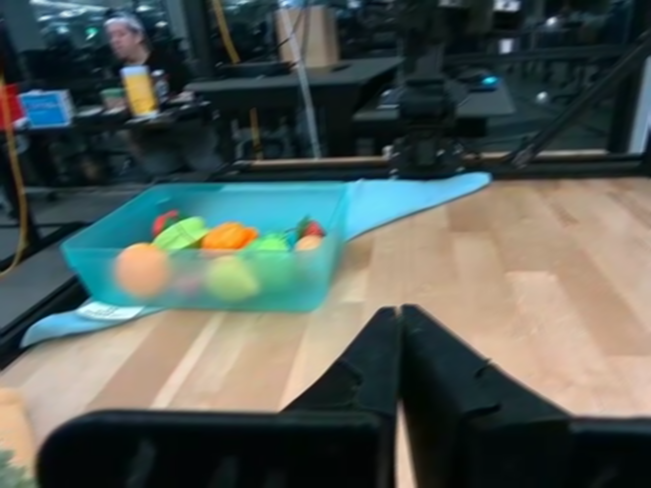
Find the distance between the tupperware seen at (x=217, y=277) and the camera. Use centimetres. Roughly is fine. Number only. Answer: 40
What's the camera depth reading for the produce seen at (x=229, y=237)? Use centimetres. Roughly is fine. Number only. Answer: 47
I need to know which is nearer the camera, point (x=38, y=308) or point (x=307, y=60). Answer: point (x=38, y=308)
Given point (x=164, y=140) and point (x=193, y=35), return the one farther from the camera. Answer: point (x=164, y=140)
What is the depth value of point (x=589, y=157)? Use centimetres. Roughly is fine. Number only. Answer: 70
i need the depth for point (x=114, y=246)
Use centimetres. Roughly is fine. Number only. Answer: 49
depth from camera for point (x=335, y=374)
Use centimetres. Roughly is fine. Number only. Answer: 7
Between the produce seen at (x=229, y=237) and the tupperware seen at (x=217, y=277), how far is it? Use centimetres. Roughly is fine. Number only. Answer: 8
